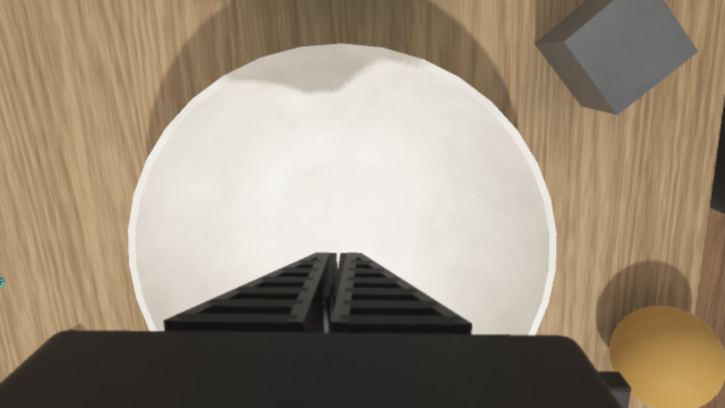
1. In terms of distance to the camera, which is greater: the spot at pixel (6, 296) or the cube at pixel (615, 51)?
the spot at pixel (6, 296)
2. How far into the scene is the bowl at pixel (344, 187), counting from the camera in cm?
approximately 27.1 centimeters
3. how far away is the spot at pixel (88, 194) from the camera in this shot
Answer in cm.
approximately 27.8 centimeters
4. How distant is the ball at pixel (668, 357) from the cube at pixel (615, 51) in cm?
approximately 14.5 centimeters
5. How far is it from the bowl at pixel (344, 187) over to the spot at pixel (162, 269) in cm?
approximately 9.7 centimeters
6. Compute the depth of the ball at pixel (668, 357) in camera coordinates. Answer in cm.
approximately 24.9 centimeters
